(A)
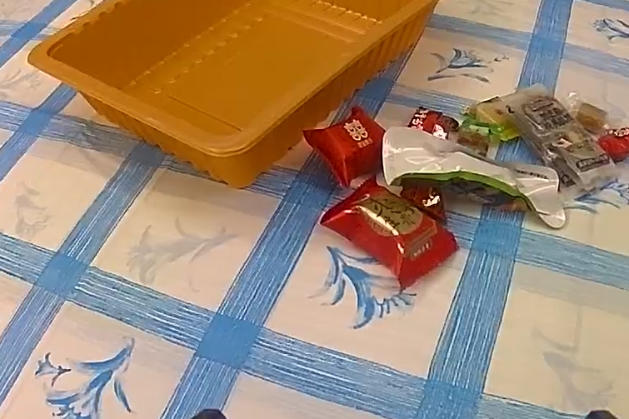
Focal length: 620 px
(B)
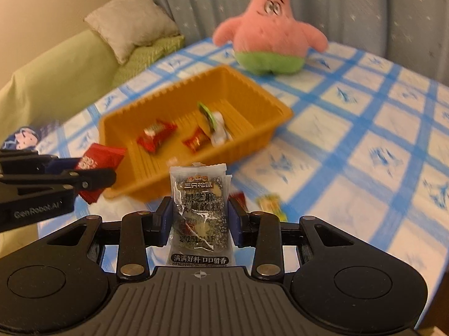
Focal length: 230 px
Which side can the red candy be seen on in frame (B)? left
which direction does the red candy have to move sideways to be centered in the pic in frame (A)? left
